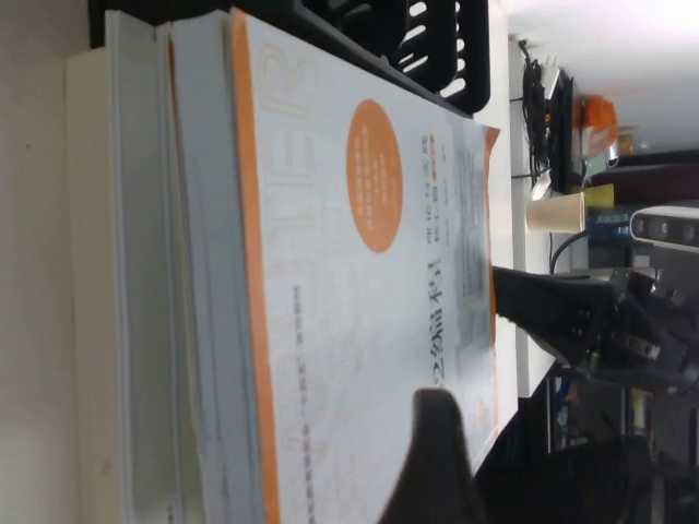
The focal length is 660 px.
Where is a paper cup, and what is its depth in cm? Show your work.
Position in the image: (559, 213)
Opposite edges: (555, 197), (555, 231)
Size in the image = 231 - 197 = 34 px
Real size ≈ 6.4 cm
Depth = focal length × real size / size in the image = 660 × 6.4 / 34 = 124.2 cm
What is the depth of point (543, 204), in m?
1.218
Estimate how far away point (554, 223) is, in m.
1.207
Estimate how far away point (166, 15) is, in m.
0.255
